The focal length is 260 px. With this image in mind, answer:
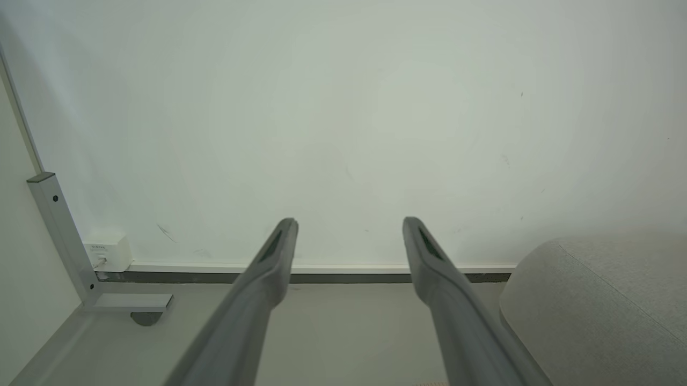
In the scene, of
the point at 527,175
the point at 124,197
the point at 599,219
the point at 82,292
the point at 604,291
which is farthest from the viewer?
the point at 599,219

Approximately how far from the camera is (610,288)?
431 millimetres

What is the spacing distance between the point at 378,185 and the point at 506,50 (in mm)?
421

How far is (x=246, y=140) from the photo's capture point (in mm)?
602

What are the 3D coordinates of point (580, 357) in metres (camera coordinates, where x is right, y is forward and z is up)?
(0.415, 0.436, -0.272)

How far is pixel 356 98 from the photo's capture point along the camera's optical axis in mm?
589

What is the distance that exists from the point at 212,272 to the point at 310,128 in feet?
1.616

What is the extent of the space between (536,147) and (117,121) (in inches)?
40.19

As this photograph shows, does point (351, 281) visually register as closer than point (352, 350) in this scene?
No

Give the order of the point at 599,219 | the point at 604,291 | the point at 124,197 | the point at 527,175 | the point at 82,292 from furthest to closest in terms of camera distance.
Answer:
the point at 599,219
the point at 527,175
the point at 124,197
the point at 82,292
the point at 604,291

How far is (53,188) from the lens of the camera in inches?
18.14

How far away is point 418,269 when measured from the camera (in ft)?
0.284

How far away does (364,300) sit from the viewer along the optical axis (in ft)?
2.533

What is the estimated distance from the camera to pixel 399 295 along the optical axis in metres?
0.805

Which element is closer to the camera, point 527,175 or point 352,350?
point 352,350

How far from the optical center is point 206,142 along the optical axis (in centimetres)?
59.5

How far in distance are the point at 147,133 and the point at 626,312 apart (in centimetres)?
96.9

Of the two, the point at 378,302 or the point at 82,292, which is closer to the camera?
the point at 82,292

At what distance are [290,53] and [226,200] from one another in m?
0.377

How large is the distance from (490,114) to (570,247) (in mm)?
347

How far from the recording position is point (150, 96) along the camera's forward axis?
0.539m

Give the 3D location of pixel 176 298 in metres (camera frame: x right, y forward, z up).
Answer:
(-0.460, 0.703, -0.261)

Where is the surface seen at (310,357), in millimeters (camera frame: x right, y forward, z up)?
(-80, 605, -359)
